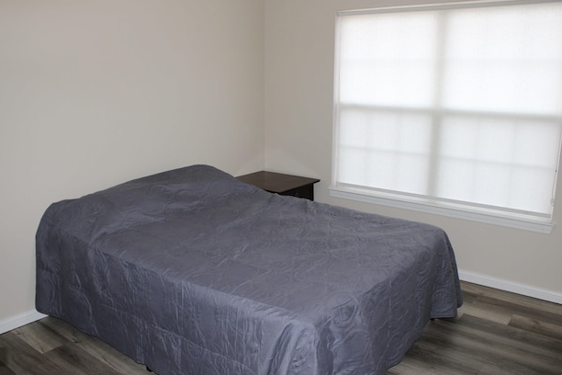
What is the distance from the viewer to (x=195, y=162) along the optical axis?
158 inches

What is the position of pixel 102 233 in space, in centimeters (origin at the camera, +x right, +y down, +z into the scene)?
(-97, 25, 281)

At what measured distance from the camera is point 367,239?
2802 mm

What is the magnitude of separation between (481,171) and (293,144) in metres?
1.59

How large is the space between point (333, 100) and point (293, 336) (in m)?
2.58

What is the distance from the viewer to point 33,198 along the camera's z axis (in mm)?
2999

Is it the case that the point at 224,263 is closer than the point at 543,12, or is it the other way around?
the point at 224,263

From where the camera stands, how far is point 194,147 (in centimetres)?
398

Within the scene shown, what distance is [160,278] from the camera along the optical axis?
2.40 m

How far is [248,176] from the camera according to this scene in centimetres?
443

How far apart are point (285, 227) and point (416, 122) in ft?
4.74

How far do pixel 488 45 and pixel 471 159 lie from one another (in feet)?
2.54

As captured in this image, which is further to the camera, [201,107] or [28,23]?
[201,107]

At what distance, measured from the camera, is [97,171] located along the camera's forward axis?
10.9 feet

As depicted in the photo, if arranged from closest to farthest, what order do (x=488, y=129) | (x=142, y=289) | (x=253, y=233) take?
1. (x=142, y=289)
2. (x=253, y=233)
3. (x=488, y=129)

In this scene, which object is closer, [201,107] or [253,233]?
[253,233]

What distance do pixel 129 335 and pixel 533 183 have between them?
8.75 feet

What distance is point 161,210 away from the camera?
3.13 m

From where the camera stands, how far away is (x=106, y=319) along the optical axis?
2.69m

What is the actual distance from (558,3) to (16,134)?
328 centimetres

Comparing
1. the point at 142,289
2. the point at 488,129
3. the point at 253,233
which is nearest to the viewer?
the point at 142,289

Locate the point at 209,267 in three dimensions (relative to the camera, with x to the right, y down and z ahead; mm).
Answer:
(-336, 379, 2429)

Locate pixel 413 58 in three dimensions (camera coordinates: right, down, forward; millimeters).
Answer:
(968, -942, 3740)
